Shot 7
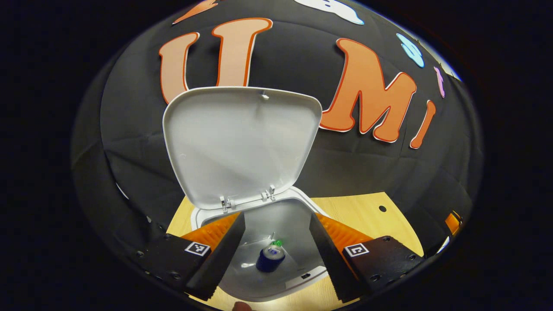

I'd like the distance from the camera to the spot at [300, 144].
22.9 cm
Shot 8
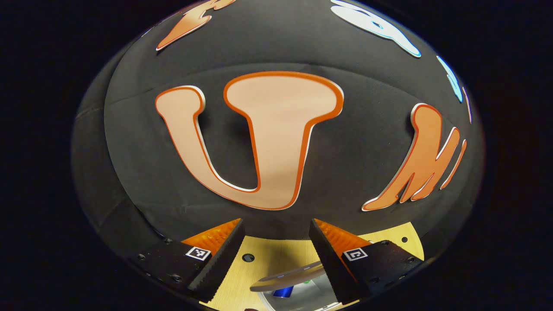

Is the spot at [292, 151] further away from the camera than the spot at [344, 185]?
no
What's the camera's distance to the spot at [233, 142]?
21.8 cm
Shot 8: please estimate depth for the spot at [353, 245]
7.5 cm
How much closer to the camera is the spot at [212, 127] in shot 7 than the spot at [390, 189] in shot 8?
11.1 cm
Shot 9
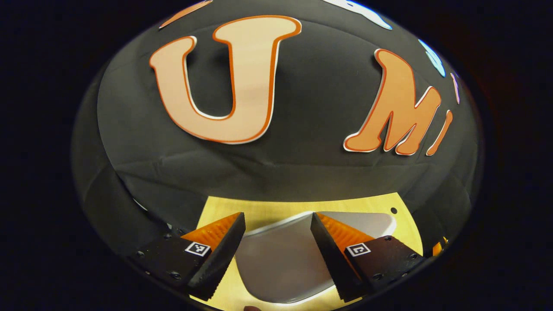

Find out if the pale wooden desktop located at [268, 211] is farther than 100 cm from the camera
no
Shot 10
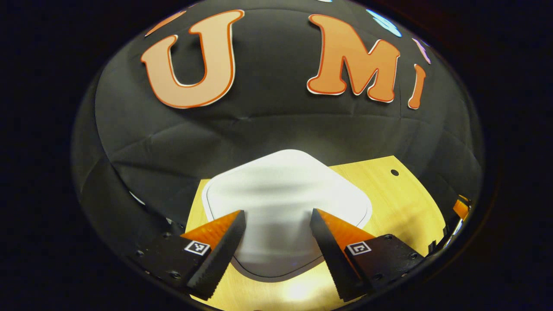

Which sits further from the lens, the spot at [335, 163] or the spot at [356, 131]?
the spot at [335, 163]
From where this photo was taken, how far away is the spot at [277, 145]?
48.6 cm
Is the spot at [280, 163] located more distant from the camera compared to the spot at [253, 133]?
no
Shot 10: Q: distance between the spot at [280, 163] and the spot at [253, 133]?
20.8 cm
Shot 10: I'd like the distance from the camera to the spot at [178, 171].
50.5 cm
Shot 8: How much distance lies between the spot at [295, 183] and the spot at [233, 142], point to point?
13.2 cm
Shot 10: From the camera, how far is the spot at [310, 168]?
26.0 cm
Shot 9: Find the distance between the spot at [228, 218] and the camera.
12.9 cm
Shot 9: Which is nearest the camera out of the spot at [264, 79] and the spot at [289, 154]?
the spot at [264, 79]
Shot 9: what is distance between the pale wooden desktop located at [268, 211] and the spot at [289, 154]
39.3 cm
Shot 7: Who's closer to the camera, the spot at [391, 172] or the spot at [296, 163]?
the spot at [296, 163]
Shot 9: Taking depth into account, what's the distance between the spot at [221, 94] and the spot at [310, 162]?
29.3 cm
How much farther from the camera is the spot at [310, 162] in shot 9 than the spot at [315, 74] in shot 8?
23.2 cm
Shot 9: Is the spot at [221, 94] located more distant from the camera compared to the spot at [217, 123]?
no
